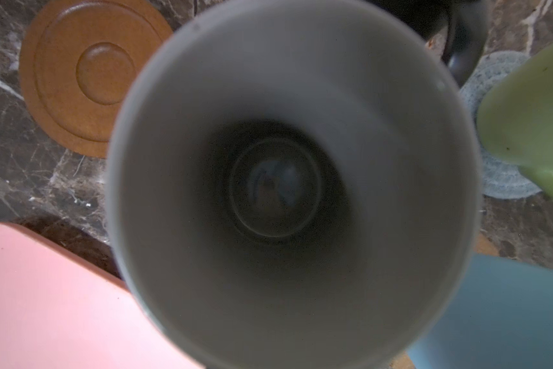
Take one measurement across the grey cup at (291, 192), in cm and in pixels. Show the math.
Actual span ≈ 7.8 cm
Endpoints: (106, 192), (479, 192)
Span in pixels = 479 - 106 = 373 px
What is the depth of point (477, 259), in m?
0.11
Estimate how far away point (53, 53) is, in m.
0.15
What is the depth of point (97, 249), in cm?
16.1
